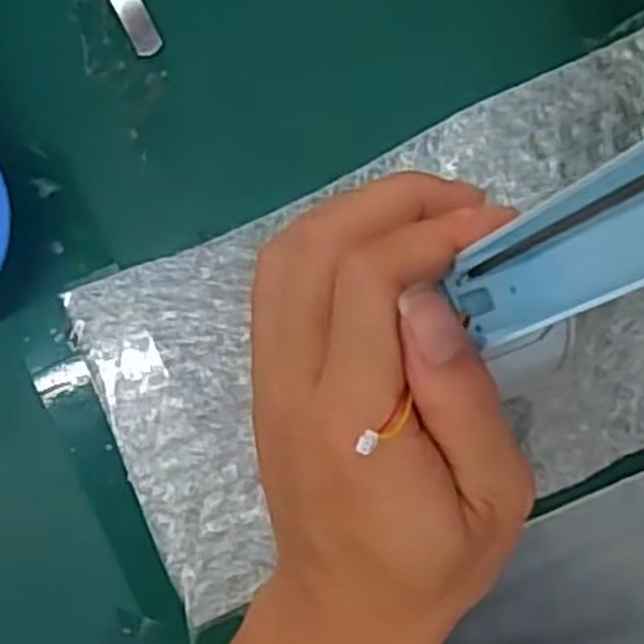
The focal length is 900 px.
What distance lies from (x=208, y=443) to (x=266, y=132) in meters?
0.109

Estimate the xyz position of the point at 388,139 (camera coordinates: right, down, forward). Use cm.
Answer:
(2.1, -6.1, 30.4)

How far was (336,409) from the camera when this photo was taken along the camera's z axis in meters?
0.227

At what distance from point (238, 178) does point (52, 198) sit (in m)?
0.065

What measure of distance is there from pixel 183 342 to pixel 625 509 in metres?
0.268

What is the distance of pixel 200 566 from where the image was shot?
304 mm

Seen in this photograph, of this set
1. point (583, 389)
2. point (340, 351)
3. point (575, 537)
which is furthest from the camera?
point (575, 537)

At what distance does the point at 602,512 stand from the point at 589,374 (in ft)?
0.601

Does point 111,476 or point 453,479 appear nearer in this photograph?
point 453,479

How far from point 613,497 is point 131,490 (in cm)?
26.5

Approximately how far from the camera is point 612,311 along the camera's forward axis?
300 millimetres

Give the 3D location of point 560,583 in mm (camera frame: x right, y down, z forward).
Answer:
(113, 126, 446)

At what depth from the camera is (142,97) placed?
306 mm

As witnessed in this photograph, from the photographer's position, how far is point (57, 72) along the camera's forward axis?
0.306m

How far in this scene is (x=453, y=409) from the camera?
0.225 metres

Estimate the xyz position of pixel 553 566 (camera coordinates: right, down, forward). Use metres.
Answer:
(0.110, 0.118, 0.448)

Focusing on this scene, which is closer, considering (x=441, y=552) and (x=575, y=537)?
(x=441, y=552)

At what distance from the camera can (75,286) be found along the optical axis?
1.001 feet

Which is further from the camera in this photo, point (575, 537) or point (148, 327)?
point (575, 537)

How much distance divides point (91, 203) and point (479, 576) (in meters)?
0.175

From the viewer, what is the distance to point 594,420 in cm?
30.1

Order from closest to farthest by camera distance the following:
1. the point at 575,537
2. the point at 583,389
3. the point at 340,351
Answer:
the point at 340,351 → the point at 583,389 → the point at 575,537

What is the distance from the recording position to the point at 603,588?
1.466 ft
